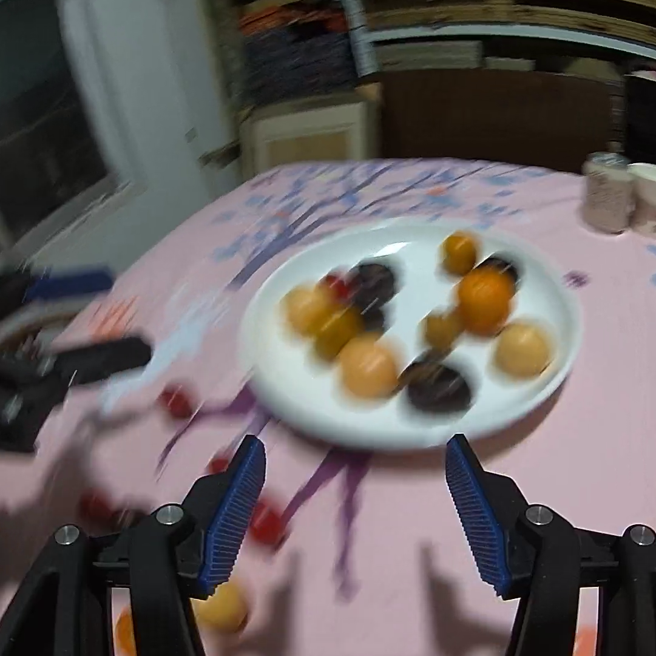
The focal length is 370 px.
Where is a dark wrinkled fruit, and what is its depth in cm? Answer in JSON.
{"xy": [376, 280], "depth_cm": 31.1}
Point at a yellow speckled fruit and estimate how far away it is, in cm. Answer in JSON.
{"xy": [524, 348], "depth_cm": 22.4}
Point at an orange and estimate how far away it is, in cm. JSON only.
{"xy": [483, 294], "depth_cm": 25.5}
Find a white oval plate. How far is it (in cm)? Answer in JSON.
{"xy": [298, 387], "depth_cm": 26.0}
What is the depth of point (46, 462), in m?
0.248
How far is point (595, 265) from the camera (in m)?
0.330
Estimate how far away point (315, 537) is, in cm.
19.3
